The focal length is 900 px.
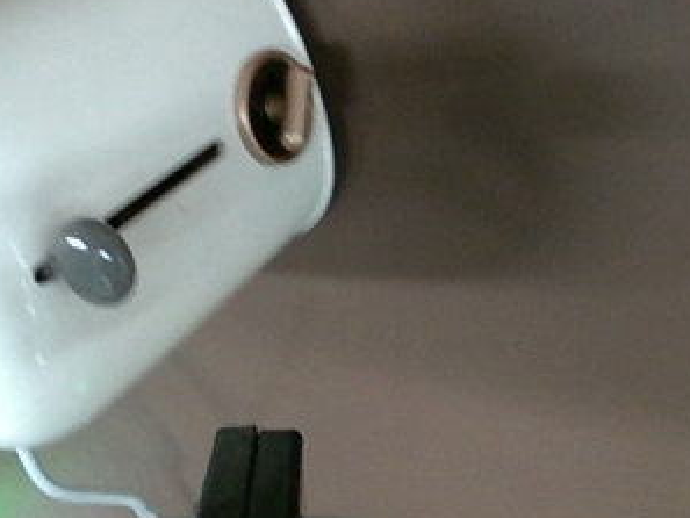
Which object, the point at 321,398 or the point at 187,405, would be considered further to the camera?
the point at 187,405

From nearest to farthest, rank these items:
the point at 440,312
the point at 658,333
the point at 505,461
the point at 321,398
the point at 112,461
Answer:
1. the point at 658,333
2. the point at 440,312
3. the point at 505,461
4. the point at 321,398
5. the point at 112,461

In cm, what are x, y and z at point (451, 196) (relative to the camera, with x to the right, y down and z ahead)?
(4.0, -2.4, 33.6)

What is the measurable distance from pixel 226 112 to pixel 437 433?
0.641ft

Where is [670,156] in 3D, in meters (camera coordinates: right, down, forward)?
(0.103, -0.033, 0.285)

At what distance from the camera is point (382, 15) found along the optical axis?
30.8cm

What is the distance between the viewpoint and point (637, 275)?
1.033 feet

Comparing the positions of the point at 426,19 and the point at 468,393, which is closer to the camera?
the point at 426,19

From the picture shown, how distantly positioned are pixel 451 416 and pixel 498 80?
0.164 m

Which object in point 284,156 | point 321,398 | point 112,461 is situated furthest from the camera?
point 112,461

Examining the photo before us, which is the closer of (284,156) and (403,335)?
(284,156)

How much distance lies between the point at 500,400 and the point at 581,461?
40mm

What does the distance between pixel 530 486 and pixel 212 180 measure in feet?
0.689

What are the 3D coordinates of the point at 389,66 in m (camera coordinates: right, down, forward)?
(0.016, -0.070, 0.319)

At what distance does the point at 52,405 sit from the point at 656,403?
216 millimetres

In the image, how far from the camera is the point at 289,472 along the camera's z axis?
0.460 ft

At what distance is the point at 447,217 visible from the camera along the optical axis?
1.124 feet

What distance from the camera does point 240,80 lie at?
285mm

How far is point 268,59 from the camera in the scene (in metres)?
0.293

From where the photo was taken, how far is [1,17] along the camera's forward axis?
0.822 feet

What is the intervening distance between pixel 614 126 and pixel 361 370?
17.7 centimetres

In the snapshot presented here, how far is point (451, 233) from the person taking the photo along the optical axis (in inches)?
13.60

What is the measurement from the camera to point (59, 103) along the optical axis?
0.781ft
